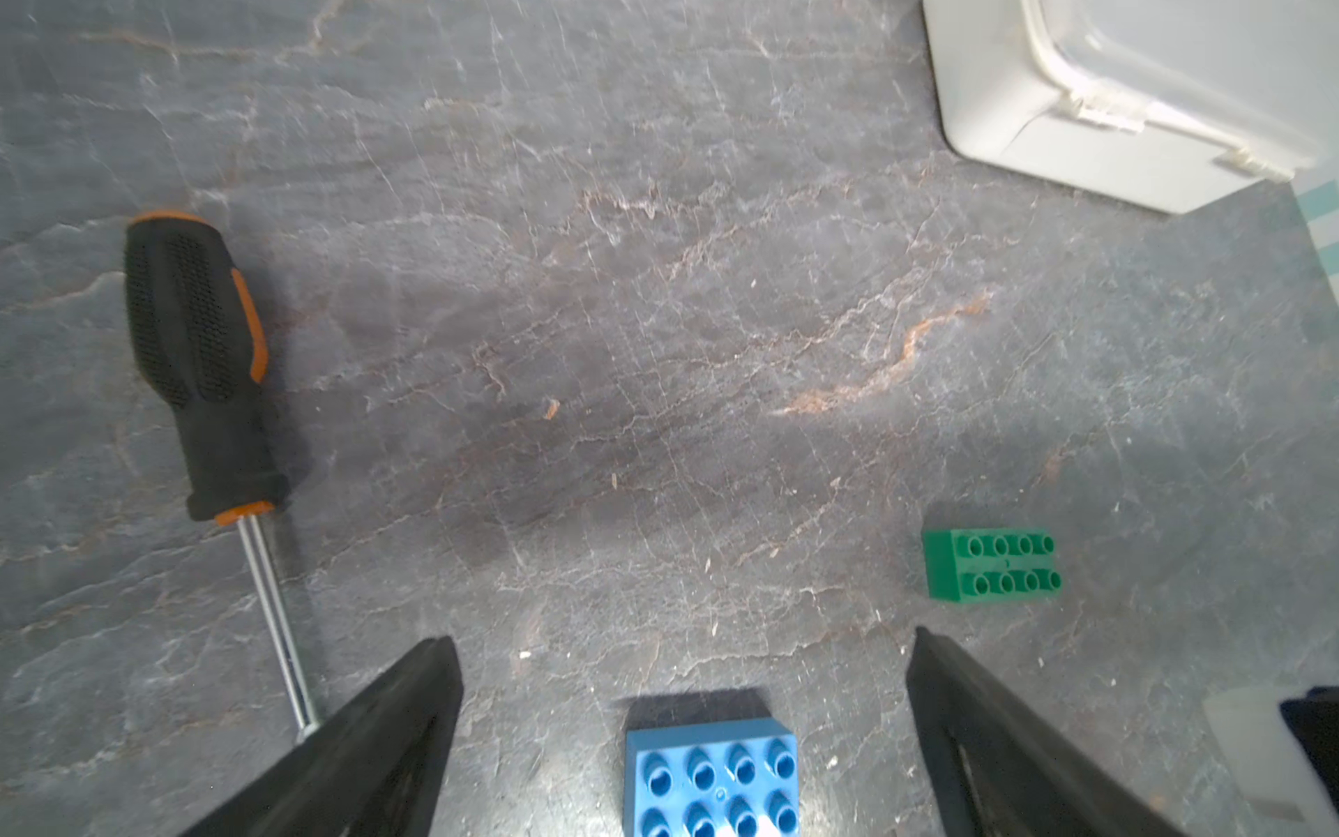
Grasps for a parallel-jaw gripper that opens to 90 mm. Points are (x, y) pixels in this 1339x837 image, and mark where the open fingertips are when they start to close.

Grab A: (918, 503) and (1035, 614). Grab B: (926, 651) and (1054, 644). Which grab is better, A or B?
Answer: A

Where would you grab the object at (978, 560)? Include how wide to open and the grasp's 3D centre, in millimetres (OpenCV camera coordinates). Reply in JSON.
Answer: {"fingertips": [[973, 507], [990, 619]], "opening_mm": 52, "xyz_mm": [158, 74, 242]}

